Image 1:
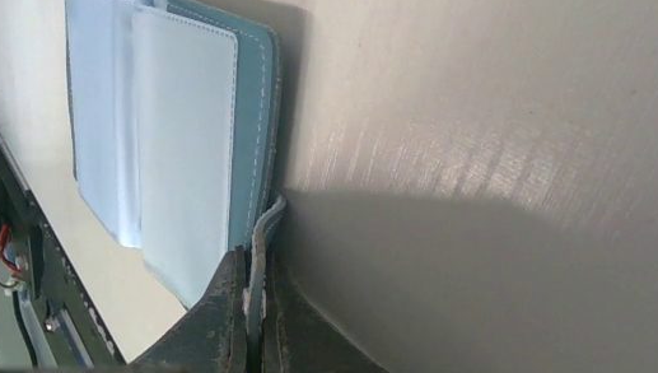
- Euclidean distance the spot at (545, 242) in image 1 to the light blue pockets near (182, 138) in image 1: 10.5 centimetres
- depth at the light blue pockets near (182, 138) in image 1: 15.8 centimetres
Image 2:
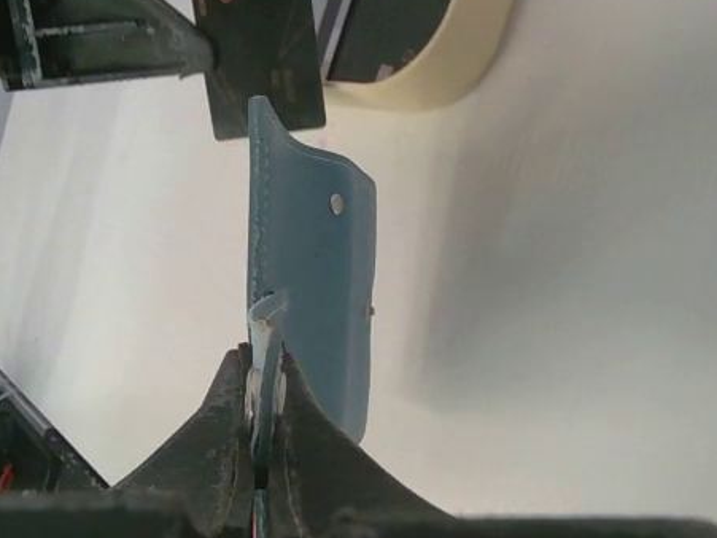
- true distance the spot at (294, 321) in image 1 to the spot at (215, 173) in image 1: 6.5 centimetres
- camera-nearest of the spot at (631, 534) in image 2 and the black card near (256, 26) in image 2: the spot at (631, 534) in image 2
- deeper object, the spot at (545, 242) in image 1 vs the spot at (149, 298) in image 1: the spot at (149, 298) in image 1
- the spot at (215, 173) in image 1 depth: 14.8 centimetres
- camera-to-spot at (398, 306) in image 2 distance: 32.0 centimetres
